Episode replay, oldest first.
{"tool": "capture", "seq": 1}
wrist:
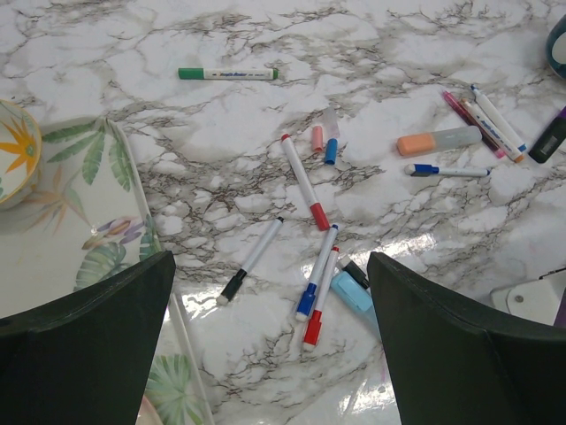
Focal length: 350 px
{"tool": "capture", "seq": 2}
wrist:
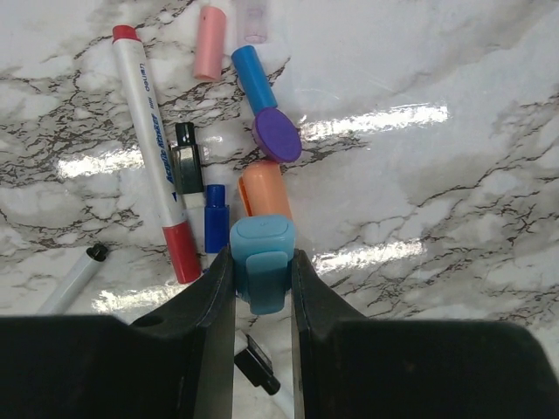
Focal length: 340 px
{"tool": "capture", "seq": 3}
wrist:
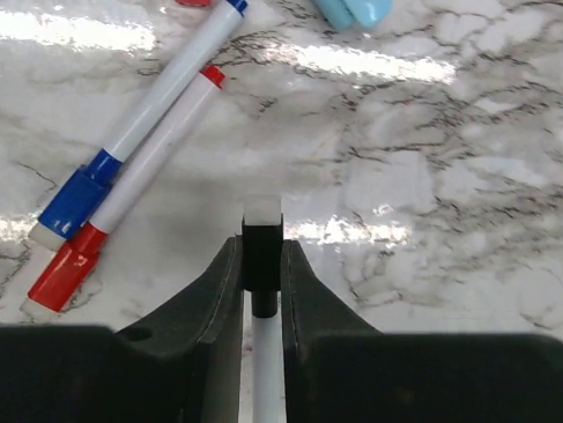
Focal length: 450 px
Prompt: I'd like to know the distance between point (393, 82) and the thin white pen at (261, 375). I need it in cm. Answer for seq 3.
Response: 12.4

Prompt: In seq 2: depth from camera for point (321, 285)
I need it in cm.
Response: 10.1

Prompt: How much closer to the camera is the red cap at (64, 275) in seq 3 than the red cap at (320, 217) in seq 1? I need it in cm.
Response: 22.5

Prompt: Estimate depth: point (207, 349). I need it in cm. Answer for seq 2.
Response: 7.8

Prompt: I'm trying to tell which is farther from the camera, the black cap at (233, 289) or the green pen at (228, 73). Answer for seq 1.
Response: green pen

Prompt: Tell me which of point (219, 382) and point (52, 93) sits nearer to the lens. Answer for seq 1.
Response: point (219, 382)

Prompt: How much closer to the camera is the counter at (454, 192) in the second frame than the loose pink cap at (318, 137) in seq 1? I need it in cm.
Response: 22.8

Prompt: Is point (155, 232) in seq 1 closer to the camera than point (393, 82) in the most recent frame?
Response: No.

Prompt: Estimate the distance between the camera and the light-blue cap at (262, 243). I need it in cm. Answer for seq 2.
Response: 12.5

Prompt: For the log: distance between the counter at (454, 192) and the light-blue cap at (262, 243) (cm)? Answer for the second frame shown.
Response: 12.4

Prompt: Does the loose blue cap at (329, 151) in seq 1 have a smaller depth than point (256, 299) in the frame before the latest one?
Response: No.

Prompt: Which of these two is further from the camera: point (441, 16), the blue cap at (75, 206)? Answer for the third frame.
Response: point (441, 16)

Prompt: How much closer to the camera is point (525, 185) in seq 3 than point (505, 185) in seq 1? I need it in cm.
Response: 22.9

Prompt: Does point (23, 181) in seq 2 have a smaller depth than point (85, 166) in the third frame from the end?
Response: Yes.

